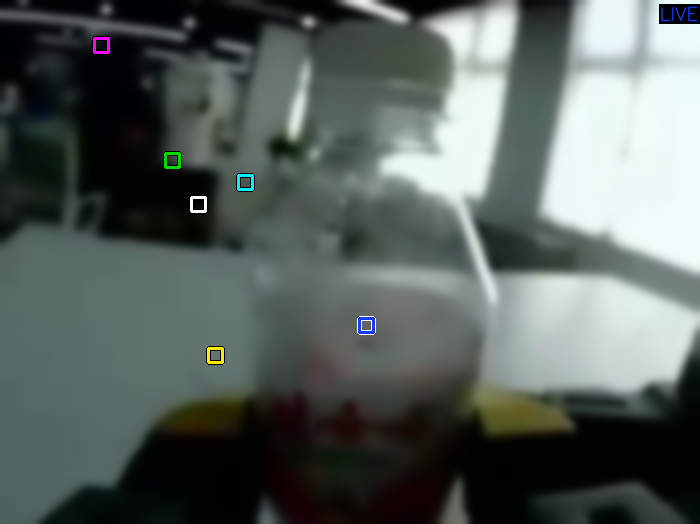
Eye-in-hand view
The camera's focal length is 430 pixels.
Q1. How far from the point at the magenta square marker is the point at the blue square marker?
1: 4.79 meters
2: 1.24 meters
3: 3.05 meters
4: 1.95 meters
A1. 3

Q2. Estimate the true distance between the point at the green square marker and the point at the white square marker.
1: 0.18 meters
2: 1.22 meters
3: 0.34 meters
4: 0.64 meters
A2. 3

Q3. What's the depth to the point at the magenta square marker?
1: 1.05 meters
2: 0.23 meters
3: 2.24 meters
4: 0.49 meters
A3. 3

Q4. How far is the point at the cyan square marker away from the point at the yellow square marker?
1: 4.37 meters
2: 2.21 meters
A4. 2

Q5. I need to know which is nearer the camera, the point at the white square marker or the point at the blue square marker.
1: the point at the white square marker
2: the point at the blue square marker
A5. 2

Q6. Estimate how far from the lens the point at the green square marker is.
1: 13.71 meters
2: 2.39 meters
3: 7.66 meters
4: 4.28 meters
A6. 2

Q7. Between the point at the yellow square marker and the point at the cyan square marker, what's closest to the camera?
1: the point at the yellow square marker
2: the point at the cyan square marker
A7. 1

